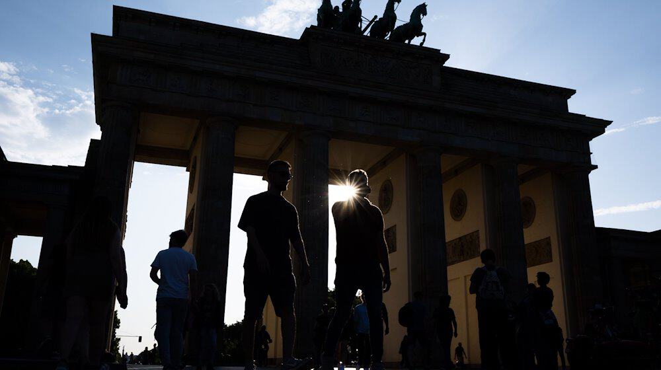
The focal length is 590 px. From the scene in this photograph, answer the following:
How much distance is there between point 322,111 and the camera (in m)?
25.1

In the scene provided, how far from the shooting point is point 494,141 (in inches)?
1091

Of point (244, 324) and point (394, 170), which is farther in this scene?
point (394, 170)

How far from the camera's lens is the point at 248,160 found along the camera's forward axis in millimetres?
31047

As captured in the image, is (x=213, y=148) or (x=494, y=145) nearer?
(x=213, y=148)

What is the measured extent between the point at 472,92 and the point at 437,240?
8136 millimetres

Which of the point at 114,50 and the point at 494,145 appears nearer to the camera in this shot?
the point at 114,50

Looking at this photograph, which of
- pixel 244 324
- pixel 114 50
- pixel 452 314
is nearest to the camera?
pixel 244 324

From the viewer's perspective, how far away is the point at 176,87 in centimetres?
2350

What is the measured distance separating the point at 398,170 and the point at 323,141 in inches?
211

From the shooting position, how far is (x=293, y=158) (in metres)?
26.1

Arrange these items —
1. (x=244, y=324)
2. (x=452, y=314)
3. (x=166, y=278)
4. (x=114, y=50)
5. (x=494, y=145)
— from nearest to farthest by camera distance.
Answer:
(x=244, y=324), (x=166, y=278), (x=452, y=314), (x=114, y=50), (x=494, y=145)

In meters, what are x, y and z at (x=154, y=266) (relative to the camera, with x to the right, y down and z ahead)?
(-2.45, 1.13, 8.13)

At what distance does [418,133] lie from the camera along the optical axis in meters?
26.4

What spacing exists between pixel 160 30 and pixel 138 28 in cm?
90

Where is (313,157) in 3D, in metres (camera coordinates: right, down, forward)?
(-0.70, -1.14, 24.36)

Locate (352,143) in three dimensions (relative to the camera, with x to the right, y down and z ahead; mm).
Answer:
(1049, -1989, 27734)

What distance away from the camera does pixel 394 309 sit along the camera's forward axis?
28094 mm

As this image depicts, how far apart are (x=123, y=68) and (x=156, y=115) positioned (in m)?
3.00

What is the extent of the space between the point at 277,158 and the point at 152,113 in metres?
7.18

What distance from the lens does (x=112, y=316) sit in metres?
22.4

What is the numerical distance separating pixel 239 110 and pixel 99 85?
625 centimetres

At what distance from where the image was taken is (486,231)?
91.9 feet
